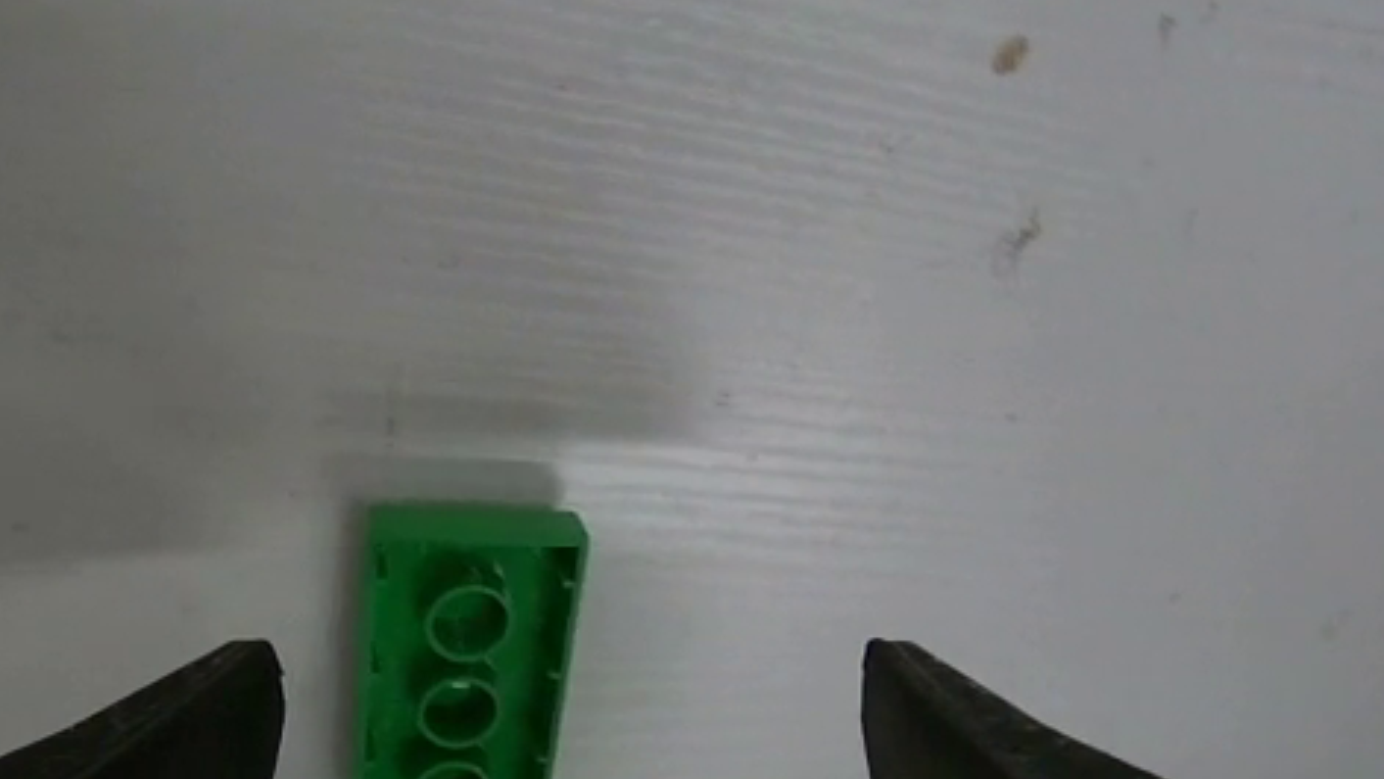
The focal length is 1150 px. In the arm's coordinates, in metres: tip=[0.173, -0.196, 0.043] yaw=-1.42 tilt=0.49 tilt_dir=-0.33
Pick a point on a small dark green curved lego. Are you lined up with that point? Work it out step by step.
Small dark green curved lego: at (471, 583)
Where the gripper would land: (528, 580)
Gap right in the picture ≈ -0.009 m
Gap up in the picture ≈ 0.001 m
Picture right, in the arm's axes = (cos(yaw), sin(yaw)) = (cos(-1.42), sin(-1.42)) = (0.150, -0.989)
Picture up, in the arm's axes = (-sin(yaw), cos(yaw)) = (0.989, 0.150)
Move = gap right × picture right + gap up × picture up = -0.009 × (0.150, -0.989) + 0.001 × (0.989, 0.150) = (0.000, 0.009) m
Target = tip + move = (0.173, -0.196) + (0.000, 0.009) = (0.173, -0.187) m
Length of the move = √(0.000² + 0.009²) = 0.009 m
Lined up (within 0.02 m)? 0.009 < 0.02, so yes
